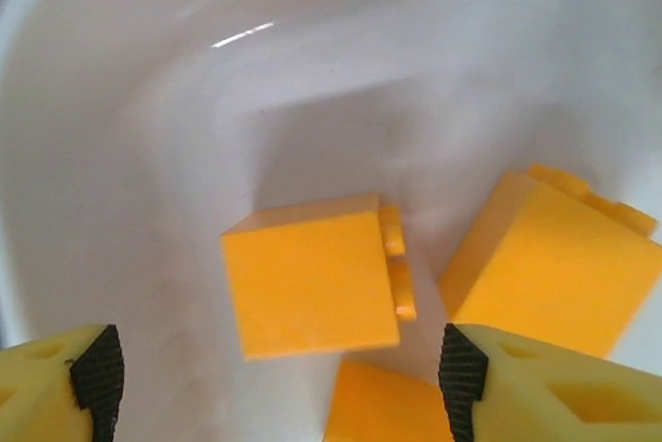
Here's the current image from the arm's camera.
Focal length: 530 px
[request] From the gripper, is the white container located at (405,14) toward the right or left edge of the image?
[reply] Right
[request] To get to the white container located at (405,14), what vertical direction in the photo does the yellow lego located at (315,283) need to move in?
[reply] Up
